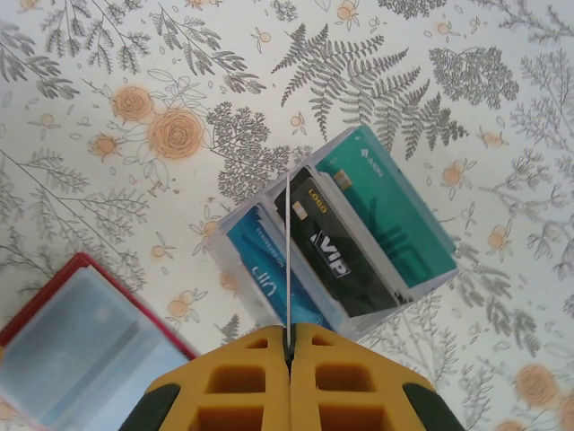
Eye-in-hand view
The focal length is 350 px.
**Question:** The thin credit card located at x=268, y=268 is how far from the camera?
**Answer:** Looks like 21.9 centimetres.

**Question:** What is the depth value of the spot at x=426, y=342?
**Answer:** The spot at x=426, y=342 sits about 25.2 centimetres away.

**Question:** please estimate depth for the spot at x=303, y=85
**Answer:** 27.5 centimetres from the camera.

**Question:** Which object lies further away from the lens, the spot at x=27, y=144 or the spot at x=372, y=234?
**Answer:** Probably the spot at x=27, y=144.

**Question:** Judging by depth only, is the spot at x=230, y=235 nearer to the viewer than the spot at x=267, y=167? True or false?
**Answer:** True

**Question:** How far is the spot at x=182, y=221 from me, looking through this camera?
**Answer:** Looks like 25.9 centimetres.

